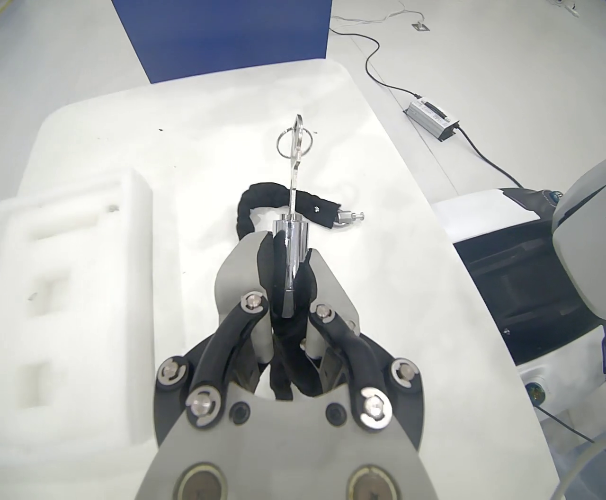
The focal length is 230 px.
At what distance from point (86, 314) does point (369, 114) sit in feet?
1.591

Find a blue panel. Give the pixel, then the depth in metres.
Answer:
(227, 32), 0.425 metres

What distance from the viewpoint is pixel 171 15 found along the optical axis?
0.380 m

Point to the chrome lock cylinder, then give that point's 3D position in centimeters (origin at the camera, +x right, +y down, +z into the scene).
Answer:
(294, 245), at (0.2, -0.4, 11.4)

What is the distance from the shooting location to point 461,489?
182 millimetres

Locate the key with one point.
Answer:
(296, 142)

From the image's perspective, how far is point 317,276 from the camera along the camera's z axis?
0.343 feet

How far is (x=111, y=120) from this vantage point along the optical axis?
1.251ft

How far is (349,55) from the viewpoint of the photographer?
5.108 ft

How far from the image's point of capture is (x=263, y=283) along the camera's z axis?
9.9cm

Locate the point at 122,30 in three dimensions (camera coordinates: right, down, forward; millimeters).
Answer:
(-1428, -1908, 1713)

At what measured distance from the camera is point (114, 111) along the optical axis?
0.392 m

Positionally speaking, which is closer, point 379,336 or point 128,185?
point 379,336

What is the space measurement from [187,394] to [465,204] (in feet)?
2.658

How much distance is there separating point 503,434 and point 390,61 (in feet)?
6.911

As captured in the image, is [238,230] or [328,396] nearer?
[328,396]

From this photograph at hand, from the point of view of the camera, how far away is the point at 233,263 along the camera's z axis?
10.2 centimetres

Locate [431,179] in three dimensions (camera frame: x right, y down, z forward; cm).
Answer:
(70.5, -37.7, 110.6)

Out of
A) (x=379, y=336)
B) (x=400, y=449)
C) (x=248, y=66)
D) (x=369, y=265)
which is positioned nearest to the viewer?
(x=400, y=449)

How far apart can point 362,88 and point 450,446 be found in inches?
69.32
